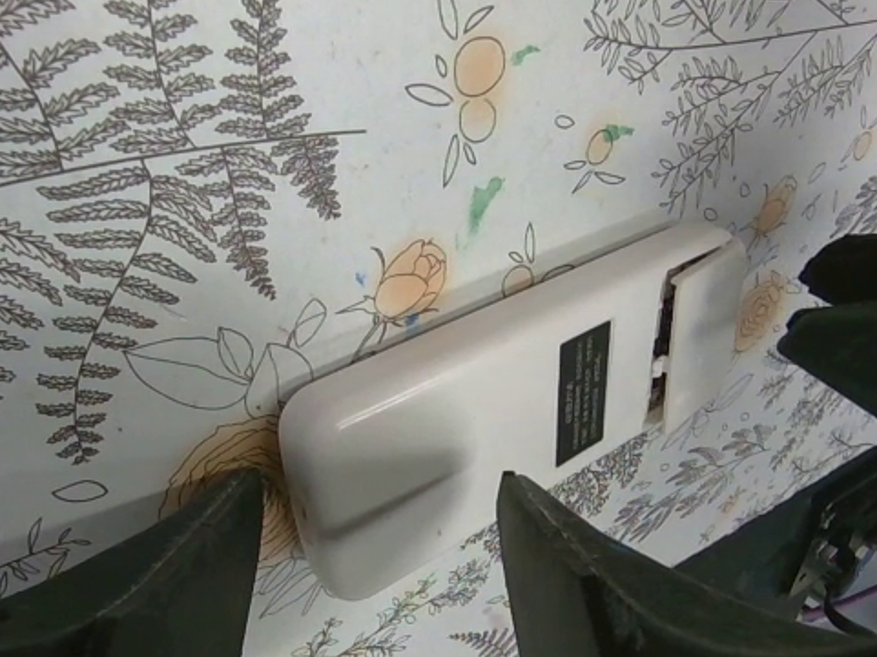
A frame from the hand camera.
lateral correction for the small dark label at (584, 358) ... right
